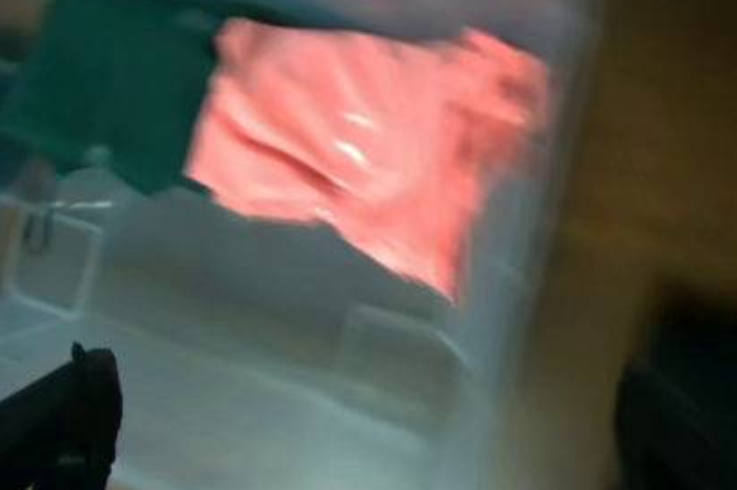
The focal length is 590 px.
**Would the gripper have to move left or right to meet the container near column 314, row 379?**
The container near column 314, row 379? left.

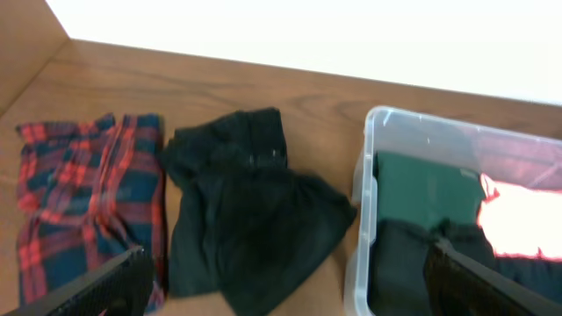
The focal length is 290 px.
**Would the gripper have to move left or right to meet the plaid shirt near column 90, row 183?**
The plaid shirt near column 90, row 183? left.

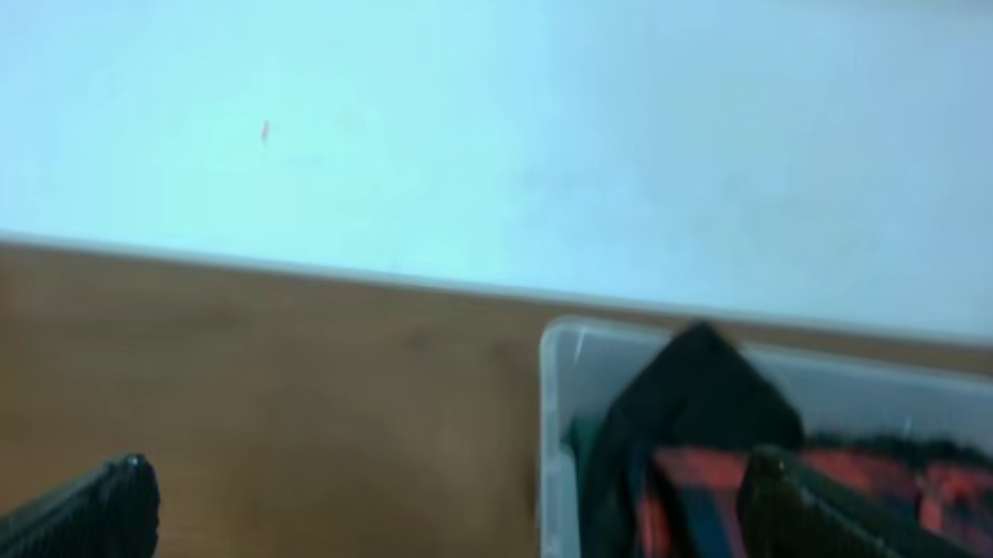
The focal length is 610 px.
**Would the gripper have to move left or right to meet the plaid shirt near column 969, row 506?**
The plaid shirt near column 969, row 506? right.

